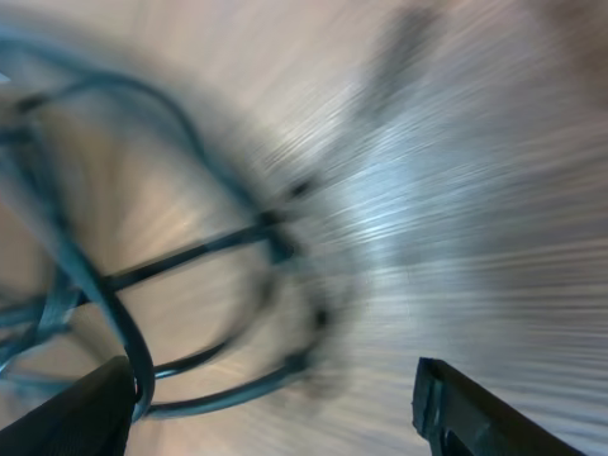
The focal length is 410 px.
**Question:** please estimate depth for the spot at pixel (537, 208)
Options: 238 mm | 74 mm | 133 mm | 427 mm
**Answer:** 133 mm

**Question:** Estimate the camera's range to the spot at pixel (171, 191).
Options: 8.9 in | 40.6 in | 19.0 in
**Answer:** 19.0 in

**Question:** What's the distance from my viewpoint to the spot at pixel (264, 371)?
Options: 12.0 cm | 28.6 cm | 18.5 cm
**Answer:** 28.6 cm

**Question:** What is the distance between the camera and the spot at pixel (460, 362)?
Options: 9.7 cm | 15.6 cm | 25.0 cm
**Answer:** 15.6 cm

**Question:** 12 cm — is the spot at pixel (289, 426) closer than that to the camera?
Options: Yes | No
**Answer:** No

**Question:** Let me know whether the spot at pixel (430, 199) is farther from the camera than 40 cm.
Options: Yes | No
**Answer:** No

